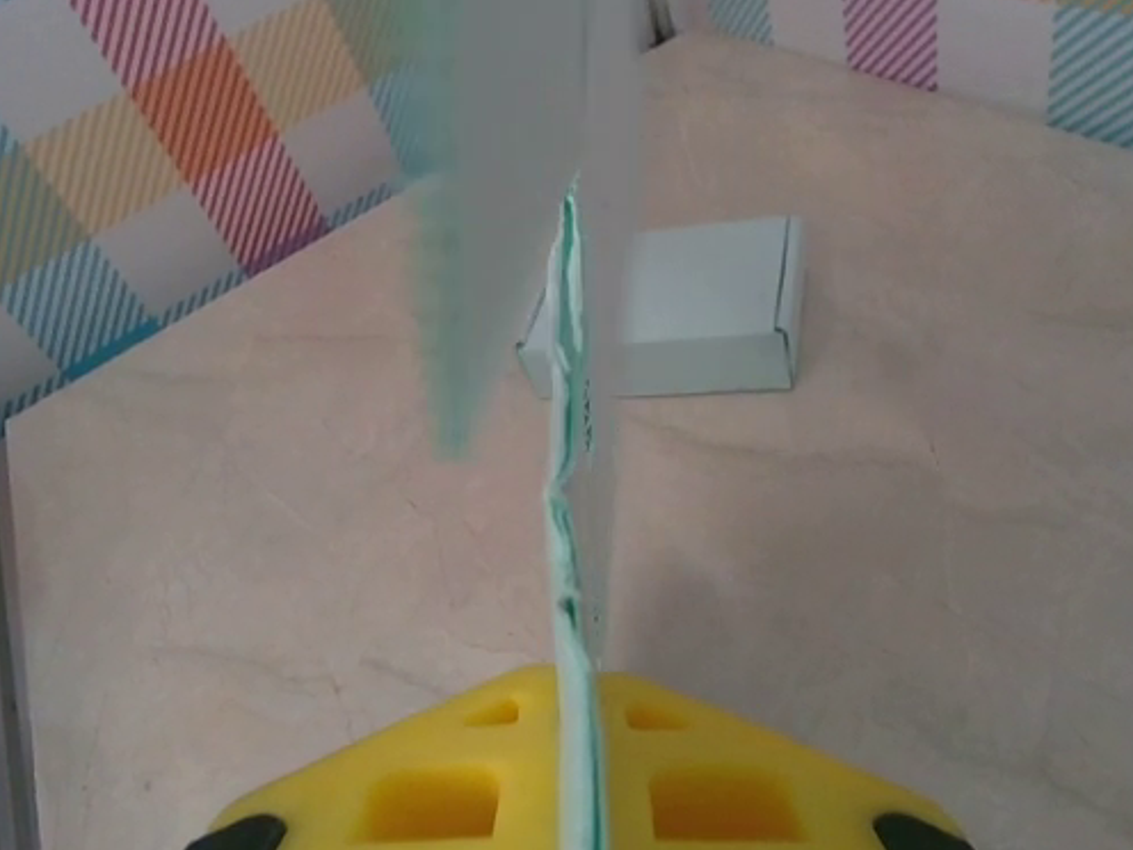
Point to a small folded box.
x=700, y=307
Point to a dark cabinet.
no dark cabinet in view
